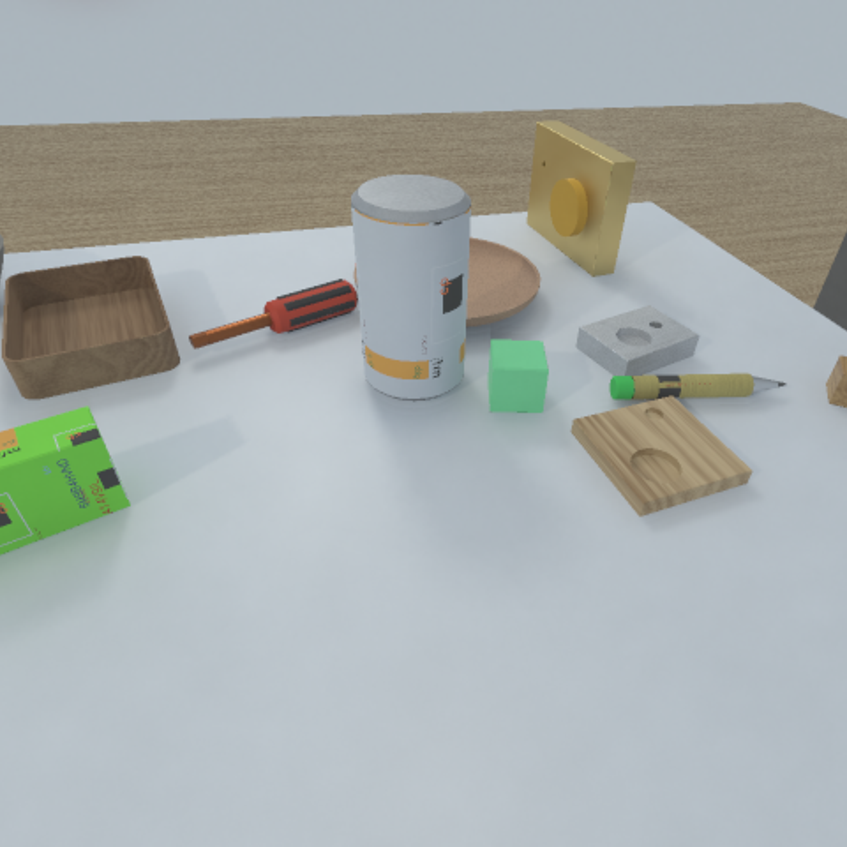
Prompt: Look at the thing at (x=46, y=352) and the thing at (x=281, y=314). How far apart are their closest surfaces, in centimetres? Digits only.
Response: 0.9

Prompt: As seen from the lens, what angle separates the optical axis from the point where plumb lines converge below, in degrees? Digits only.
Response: 51

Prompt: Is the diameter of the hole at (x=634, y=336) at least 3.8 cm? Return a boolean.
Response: false

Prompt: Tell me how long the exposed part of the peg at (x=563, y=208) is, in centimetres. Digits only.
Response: 0.9

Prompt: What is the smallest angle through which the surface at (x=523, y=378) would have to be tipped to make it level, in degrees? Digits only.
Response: 87

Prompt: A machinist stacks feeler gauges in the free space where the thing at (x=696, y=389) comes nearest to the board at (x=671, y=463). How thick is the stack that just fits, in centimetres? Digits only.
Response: 0.5

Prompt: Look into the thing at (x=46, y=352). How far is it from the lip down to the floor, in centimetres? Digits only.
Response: 2.6

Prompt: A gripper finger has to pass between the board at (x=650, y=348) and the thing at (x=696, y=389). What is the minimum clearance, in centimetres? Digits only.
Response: 0.9

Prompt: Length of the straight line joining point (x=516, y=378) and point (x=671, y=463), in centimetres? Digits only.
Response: 10.2

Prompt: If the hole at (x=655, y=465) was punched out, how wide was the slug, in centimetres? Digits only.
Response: 2.8

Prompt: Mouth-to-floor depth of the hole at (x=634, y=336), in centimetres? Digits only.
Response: 0.6

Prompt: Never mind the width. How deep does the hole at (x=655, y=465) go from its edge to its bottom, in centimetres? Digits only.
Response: 0.5

